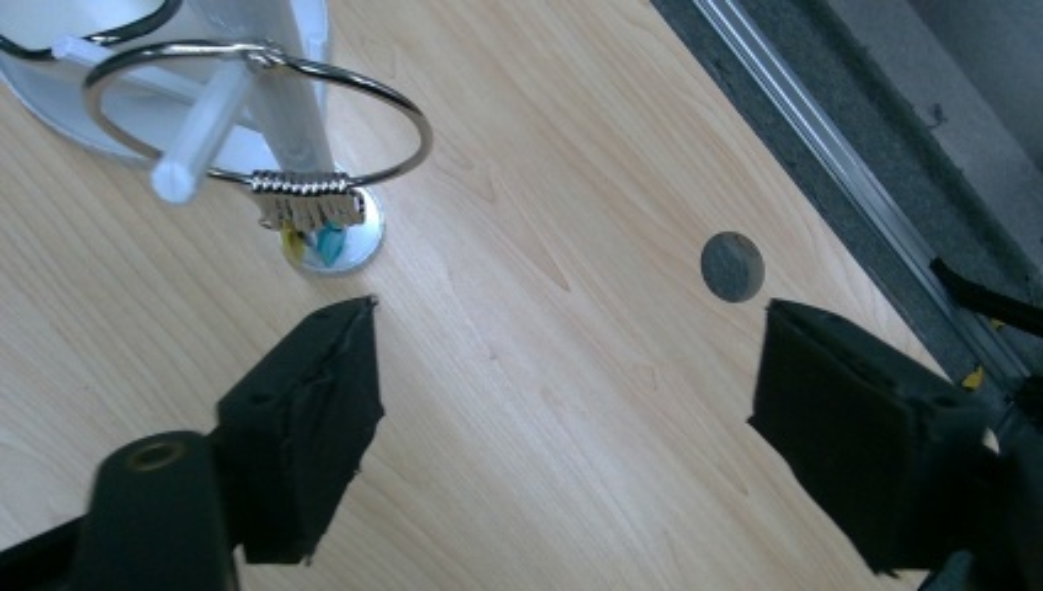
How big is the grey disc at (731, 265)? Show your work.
True size ≈ 4.9 cm
Edges: (731, 232), (731, 301)
Size in pixels = 301 - 232 = 69 px
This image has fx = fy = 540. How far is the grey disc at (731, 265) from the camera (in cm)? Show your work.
Depth = focal length · true size / size in pixels = 540 · 4.9 / 69 = 38.3 cm
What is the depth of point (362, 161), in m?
0.318
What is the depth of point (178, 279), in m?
0.283
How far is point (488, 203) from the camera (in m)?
0.330
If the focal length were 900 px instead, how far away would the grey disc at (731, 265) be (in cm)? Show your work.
Depth = focal length · true size / size in pixels = 900 · 4.9 / 69 = 63.9 cm
